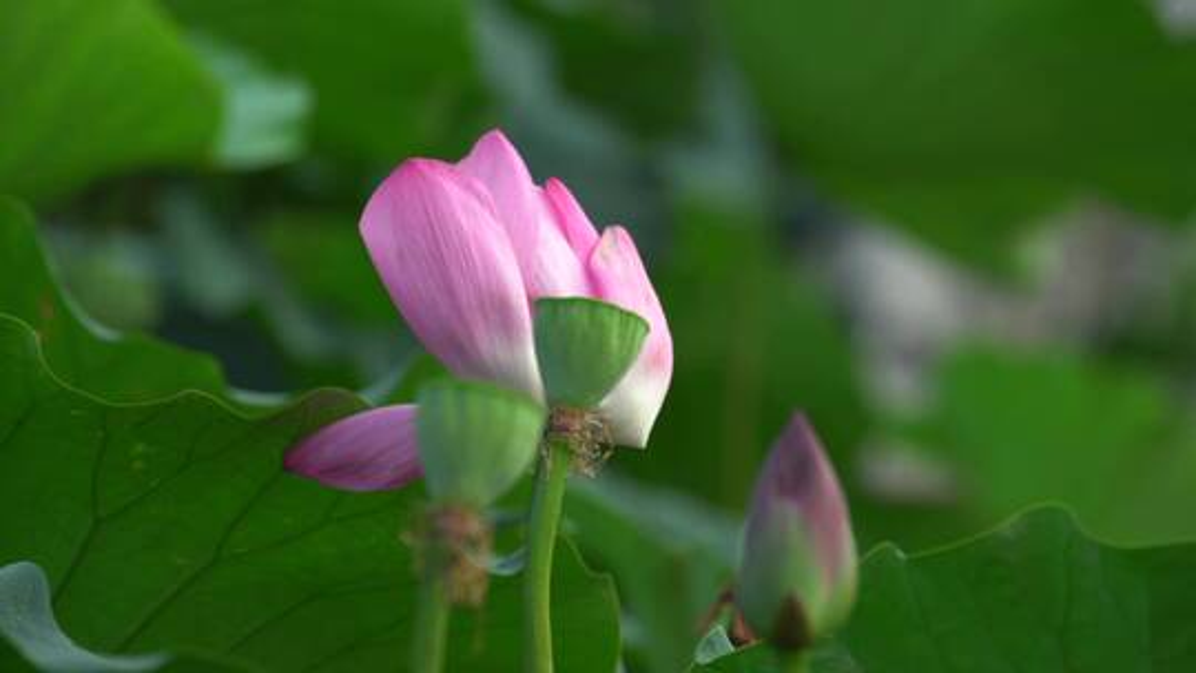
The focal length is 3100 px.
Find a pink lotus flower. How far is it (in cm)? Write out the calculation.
Position in the image: (486, 299)
Edge pixels: (291, 468), (583, 211)
Span in the image = √((583 - 291)² + (468 - 211)²) = 389 px
Actual span ≈ 16.2 cm
Distance from the camera = focal length · actual span / span in the image = 3100 · 16.2 / 389 = 129.1 cm
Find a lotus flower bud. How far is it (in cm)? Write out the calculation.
Position in the image: (796, 545)
Edge pixels: (794, 649), (800, 415)
Span in the image = √((800 - 794)² + (649 - 415)²) = 234 px
Actual span ≈ 9.0 cm
Distance from the camera = focal length · actual span / span in the image = 3100 · 9.0 / 234 = 119.2 cm
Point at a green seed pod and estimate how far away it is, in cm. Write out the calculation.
Position in the image: (475, 439)
Edge pixels: (428, 492), (519, 395)
Span in the image = √((519 - 428)² + (492 - 395)²) = 133 px
Actual span ≈ 4.9 cm
Distance from the camera = focal length · actual span / span in the image = 3100 · 4.9 / 133 = 114.2 cm
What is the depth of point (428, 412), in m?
1.158
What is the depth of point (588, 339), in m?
1.254
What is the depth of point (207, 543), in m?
1.507
